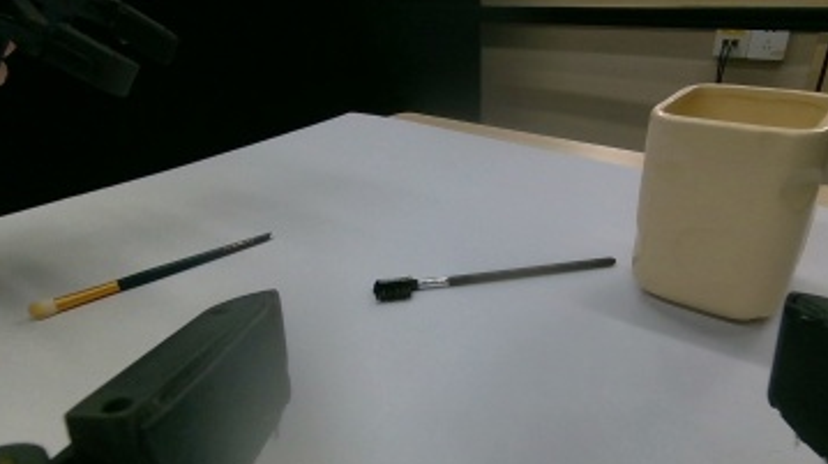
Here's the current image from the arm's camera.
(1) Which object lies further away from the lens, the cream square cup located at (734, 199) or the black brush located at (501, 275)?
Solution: The black brush
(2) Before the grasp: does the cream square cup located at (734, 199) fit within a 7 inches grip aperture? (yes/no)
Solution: Yes
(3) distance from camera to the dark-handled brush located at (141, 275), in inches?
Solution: 14.0 inches
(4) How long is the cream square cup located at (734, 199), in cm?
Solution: 13.1 centimetres
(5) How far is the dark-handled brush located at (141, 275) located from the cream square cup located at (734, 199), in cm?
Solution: 38.4 centimetres
